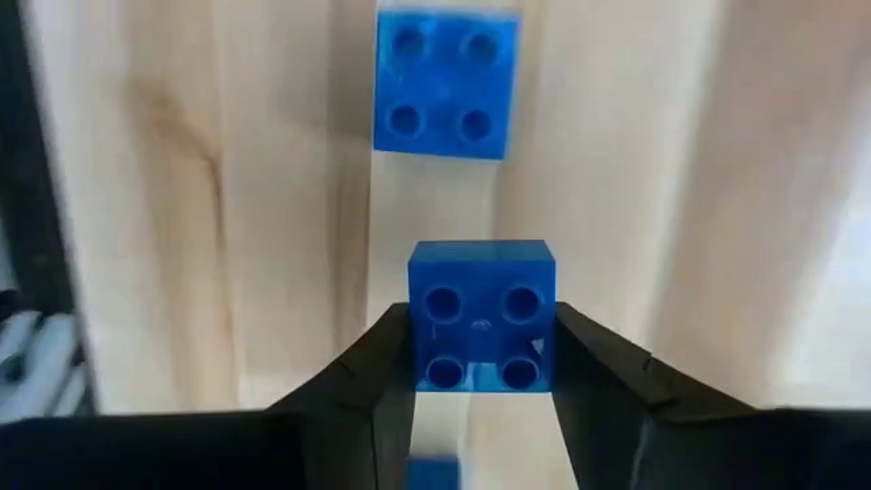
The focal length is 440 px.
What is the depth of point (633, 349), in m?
0.08
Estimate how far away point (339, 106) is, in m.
0.12
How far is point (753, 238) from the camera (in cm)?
12.5
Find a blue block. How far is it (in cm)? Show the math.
Location: (483, 316)
Edges: (411, 316), (554, 316)
Size in the image = 554 - 411 = 143 px
Actual size ≈ 3.0 cm
Distance = focal length * actual size / size in the image = 440 * 3.0 / 143 = 9.2 cm
